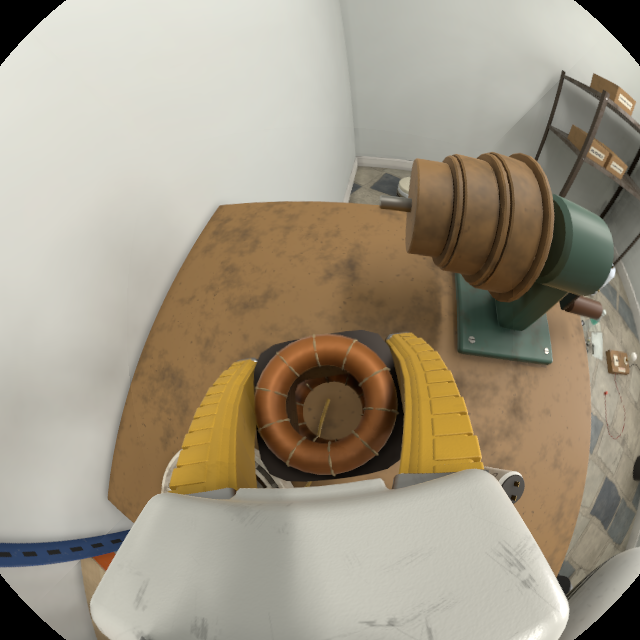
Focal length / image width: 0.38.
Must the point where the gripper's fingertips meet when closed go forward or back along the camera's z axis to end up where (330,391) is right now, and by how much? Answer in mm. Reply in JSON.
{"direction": "forward", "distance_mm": 61}

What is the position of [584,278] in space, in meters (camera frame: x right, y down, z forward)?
(0.188, -0.029, 0.100)

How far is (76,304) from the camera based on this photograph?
174mm

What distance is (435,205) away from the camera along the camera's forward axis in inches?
4.58

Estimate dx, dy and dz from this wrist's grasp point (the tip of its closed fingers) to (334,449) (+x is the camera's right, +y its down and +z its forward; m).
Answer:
(0.004, 0.030, -0.059)

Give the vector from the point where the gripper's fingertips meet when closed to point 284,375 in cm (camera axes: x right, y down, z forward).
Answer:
(-2.2, -0.3, -3.9)

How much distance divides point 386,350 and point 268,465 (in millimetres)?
97

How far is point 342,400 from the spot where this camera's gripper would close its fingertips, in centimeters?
7.2

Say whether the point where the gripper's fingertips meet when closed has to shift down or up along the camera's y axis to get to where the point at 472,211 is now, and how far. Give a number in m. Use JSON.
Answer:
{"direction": "up", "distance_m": 0.090}

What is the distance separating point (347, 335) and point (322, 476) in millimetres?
85

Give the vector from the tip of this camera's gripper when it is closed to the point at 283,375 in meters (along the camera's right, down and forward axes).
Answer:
(-0.022, -0.003, -0.039)

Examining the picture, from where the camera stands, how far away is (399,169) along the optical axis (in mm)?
1796

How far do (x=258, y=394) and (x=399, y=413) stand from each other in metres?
0.077

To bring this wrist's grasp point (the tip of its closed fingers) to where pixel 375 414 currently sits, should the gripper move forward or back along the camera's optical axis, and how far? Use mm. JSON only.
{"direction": "back", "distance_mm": 56}

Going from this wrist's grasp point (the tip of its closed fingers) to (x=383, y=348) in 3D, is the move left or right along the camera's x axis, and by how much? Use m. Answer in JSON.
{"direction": "right", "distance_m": 0.035}

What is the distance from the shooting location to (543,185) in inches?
3.18

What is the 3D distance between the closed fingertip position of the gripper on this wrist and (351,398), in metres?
0.074

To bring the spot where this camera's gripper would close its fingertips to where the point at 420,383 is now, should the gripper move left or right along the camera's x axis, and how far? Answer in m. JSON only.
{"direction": "right", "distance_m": 0.039}

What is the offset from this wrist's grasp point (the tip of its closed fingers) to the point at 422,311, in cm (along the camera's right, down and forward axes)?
(10.7, -4.1, 8.3)

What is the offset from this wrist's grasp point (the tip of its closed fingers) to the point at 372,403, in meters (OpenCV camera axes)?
(0.023, 0.009, -0.051)
